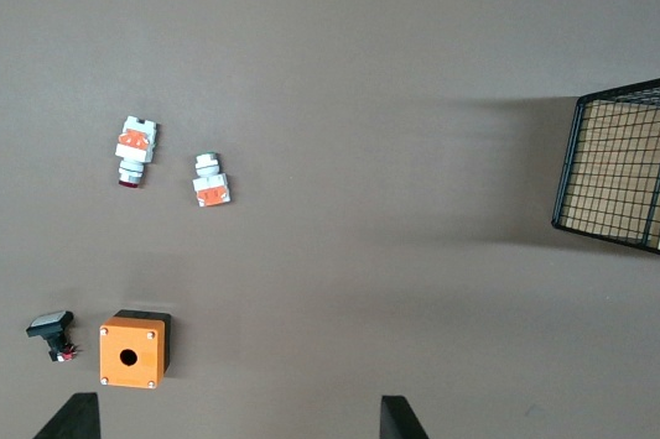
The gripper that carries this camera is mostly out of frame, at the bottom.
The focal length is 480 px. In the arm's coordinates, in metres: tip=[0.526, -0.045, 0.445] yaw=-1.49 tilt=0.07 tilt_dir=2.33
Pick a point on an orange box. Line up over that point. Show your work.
Orange box: pixel (135, 335)
Where the gripper would land: (280, 244)
Gap right in the picture: about -0.175 m
Gap up in the picture: about -0.100 m
Picture right, in the arm's axes = (cos(yaw), sin(yaw)) = (cos(-1.49), sin(-1.49)) = (0.081, -0.997)
Picture up, in the arm's axes = (-sin(yaw), cos(yaw)) = (0.997, 0.081)
Move = gap right * picture right + gap up * picture up = -0.175 * (0.081, -0.997) + (-0.100) * (0.997, 0.081) = (-0.114, 0.166) m
Target = tip + move = (0.526, -0.045) + (-0.114, 0.166) = (0.412, 0.121) m
Length of the move = sqrt((-0.114)^2 + 0.166^2) = 0.201 m
Lined up already (within 0.02 m)? 0.201 >= 0.02, so no
